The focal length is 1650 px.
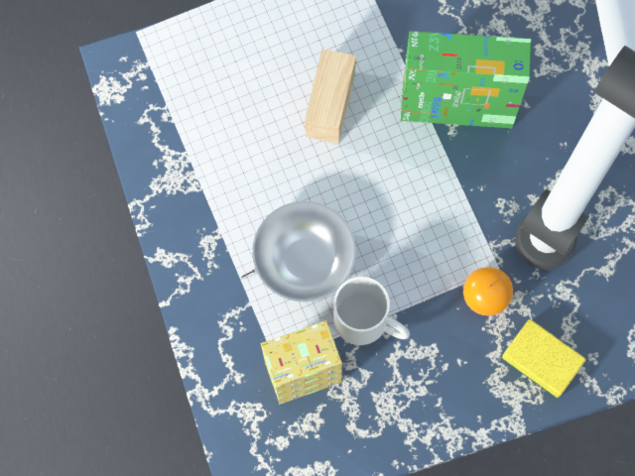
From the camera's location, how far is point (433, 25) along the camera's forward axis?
7.949ft

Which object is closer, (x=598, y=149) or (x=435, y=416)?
(x=598, y=149)

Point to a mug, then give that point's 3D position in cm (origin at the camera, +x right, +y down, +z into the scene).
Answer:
(364, 312), at (6.6, 10.5, 231.5)

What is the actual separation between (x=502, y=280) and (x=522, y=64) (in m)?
0.30

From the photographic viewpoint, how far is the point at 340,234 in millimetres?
2320

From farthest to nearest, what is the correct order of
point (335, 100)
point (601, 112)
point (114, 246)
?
point (114, 246), point (335, 100), point (601, 112)

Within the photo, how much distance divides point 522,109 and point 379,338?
0.40m

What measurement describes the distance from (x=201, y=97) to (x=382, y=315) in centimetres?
41.6

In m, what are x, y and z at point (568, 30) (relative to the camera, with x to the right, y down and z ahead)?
(0.368, -0.305, 2.419)

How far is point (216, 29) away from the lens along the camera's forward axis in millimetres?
2424

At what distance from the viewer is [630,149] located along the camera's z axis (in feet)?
7.79

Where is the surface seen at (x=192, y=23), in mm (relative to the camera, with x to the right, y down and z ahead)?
(-184, -317, 2426)

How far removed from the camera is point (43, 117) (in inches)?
121.22

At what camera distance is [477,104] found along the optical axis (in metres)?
2.29

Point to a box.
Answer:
(464,78)

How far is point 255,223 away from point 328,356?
29.3 cm

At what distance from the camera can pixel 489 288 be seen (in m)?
2.26

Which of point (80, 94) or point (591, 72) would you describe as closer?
point (591, 72)

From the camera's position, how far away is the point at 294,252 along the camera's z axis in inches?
92.02
